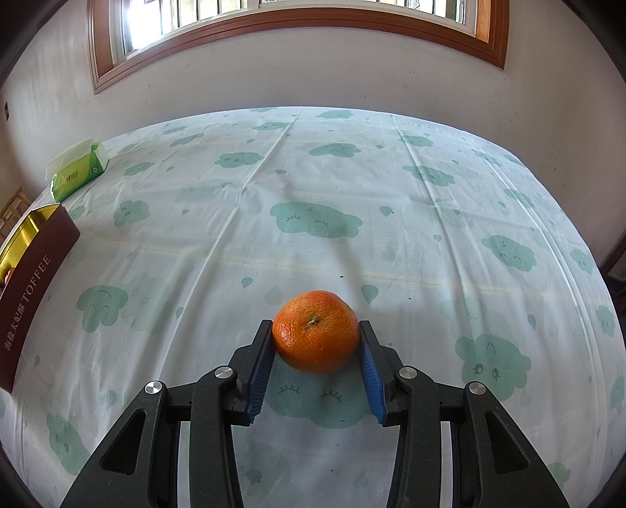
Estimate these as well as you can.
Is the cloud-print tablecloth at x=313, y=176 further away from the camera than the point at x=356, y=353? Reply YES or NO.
YES
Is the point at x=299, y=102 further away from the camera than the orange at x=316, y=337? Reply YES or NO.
YES
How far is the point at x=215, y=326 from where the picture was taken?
Somewhere near 12.9 cm.
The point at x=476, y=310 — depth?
13.4 cm from the camera.
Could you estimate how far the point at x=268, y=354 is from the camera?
9.7 cm from the camera.
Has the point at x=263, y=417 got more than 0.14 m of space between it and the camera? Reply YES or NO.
NO
